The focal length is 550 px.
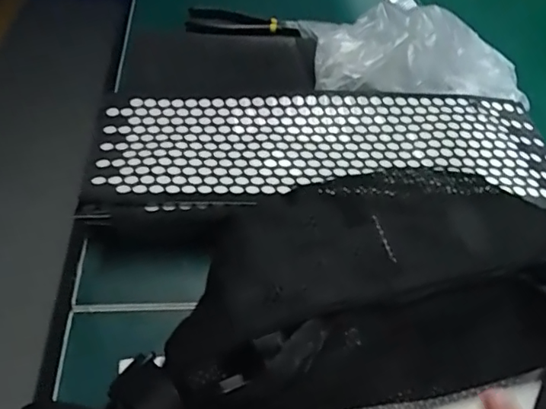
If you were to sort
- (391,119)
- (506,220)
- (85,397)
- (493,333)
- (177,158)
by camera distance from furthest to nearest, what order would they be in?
(391,119)
(177,158)
(506,220)
(493,333)
(85,397)

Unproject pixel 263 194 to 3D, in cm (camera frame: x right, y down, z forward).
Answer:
(-0.7, -0.7, 39.5)

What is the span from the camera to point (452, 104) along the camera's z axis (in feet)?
1.597

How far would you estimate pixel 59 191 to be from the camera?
1411mm

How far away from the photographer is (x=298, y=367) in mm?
265

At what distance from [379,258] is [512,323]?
0.092m

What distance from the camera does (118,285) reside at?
0.354 m

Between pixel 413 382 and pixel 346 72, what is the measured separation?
0.282 m

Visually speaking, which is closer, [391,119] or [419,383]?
[419,383]

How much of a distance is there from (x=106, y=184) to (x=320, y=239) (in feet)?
0.536

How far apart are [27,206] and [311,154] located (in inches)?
45.54

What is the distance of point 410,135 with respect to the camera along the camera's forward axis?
0.458 meters

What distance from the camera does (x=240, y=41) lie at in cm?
58.3

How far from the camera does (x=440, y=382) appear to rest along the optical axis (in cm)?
31.1

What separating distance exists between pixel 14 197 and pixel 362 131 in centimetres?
119.8

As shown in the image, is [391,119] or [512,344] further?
[391,119]

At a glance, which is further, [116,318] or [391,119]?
[391,119]

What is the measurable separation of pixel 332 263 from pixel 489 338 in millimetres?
104

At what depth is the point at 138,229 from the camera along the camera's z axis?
1.225ft

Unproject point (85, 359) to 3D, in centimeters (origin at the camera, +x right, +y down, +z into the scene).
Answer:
(-10.9, 9.0, 31.5)

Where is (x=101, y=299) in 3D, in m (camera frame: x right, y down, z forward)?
(-0.110, 0.061, 0.349)

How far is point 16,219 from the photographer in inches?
54.08

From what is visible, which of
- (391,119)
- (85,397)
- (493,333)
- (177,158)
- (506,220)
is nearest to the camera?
(85,397)
